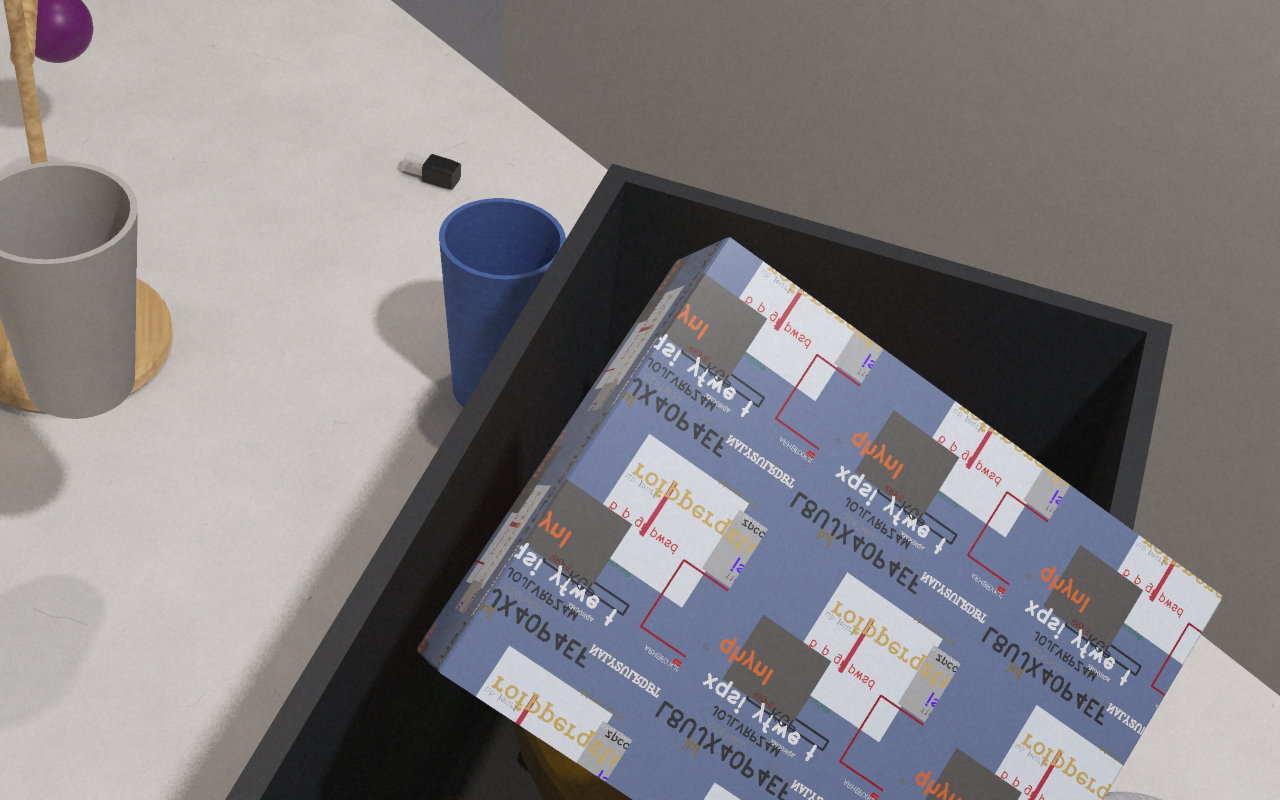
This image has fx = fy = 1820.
distance camera the box at (810,577) It's about 0.571 m away.
Range to the plug at (433,169)? 1.154 m or so.
Nearer to camera: pixel (551,426), or pixel (454,354)? The nearer one is pixel (551,426).
